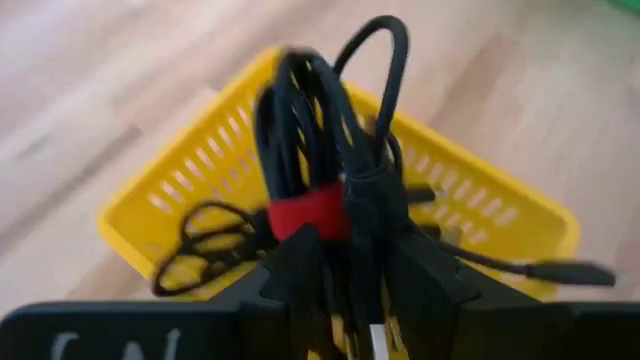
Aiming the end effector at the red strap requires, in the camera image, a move up.
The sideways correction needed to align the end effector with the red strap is 1.2 centimeters to the left.
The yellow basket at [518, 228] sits 7.7 centimeters from the gripper's fingertips.
